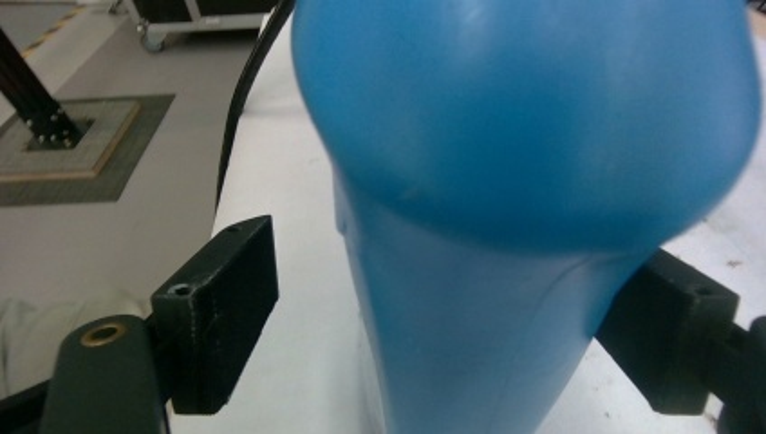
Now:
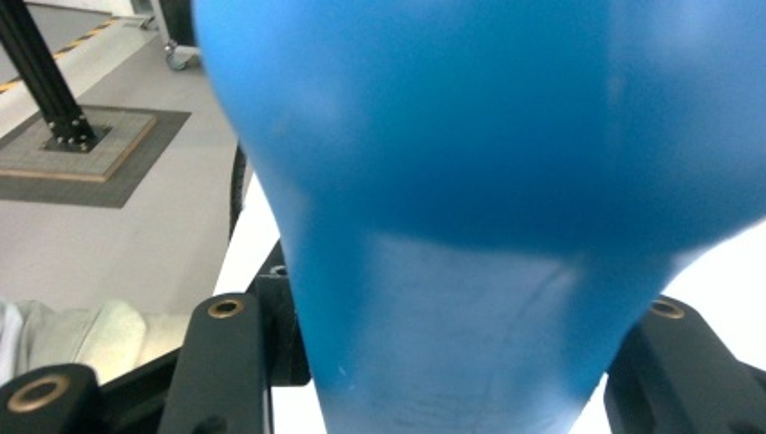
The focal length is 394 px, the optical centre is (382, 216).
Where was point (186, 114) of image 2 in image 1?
[171, 96]
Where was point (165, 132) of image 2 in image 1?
[151, 118]
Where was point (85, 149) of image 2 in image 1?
[70, 144]
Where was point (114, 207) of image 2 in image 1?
[109, 200]
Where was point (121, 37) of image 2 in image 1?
[91, 25]
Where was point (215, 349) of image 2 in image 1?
on the gripper
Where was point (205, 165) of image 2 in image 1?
[197, 146]
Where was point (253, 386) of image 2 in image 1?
on the gripper
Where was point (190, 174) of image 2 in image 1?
[183, 157]
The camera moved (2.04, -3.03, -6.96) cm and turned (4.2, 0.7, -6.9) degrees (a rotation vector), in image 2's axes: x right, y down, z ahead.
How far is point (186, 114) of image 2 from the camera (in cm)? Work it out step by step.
In image 1: (171, 96)
Lens distortion: small
With the camera's turn undone = (171, 96) rotated by (-4.2, -0.7, 6.9) degrees = (183, 102)
Disparity in y = 102 - 114 = -12 px
Pixels from centre = 102 - 216 = -114 px
Depth = (focal length * move down - pixels from centre * move ahead) / disparity = (394 * (-3.03) - (-114) * (-6.96)) / (-12) = (-1193.82 - 793.44) / (-12) = -1987.26 / (-12) = 165.6 cm
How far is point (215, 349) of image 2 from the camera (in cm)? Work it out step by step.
In image 1: it moves with the camera, so can't triangulate
Depth ≈ 6.5 cm
